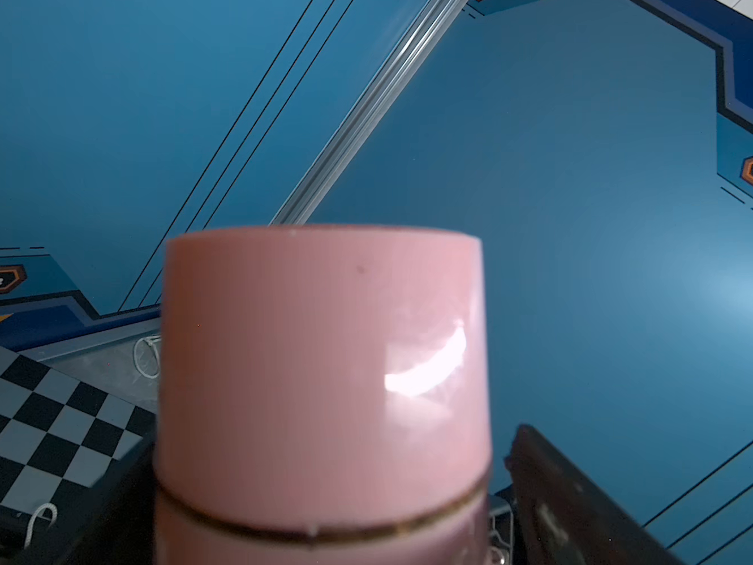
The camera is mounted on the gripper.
Gripper-to-pale pink hair dryer at <346, 316> alignment offset, please. (in millimetres) No need to be exact. -> You'd go 0 millimetres to the right and 49 millimetres up.
